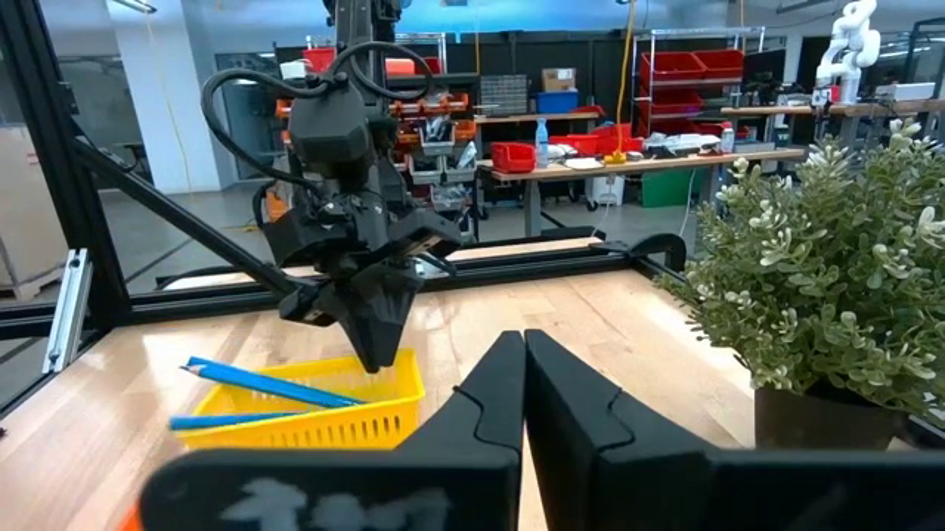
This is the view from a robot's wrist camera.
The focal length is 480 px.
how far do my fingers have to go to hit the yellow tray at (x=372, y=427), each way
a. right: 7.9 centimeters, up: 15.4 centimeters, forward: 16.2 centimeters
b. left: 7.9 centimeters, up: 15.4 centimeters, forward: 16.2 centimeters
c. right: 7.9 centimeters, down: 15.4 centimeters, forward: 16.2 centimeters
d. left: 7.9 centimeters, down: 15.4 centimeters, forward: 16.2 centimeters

d. left: 7.9 centimeters, down: 15.4 centimeters, forward: 16.2 centimeters

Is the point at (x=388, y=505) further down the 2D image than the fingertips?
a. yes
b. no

a. yes

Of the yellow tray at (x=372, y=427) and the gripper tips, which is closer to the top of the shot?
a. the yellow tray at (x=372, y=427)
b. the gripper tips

b. the gripper tips

